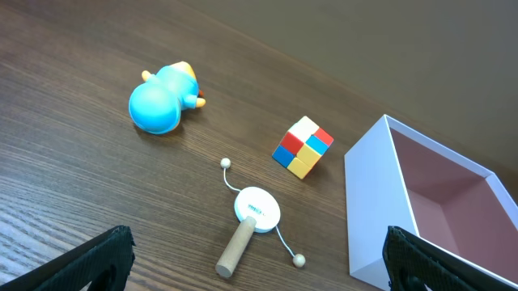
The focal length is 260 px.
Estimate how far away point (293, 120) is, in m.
0.426
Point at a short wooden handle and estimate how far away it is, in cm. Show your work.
Location: (229, 259)
Edge pixels: (220, 275), (251, 216)
Span in pixels = √((251 - 220)² + (275 - 216)²) = 67 px
Real span ≈ 6.0 cm
Distance from the camera = focal length × real span / span in pixels = 260 × 6.0 / 67 = 23.3 cm
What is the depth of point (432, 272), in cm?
6.9
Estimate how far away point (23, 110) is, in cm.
24.8
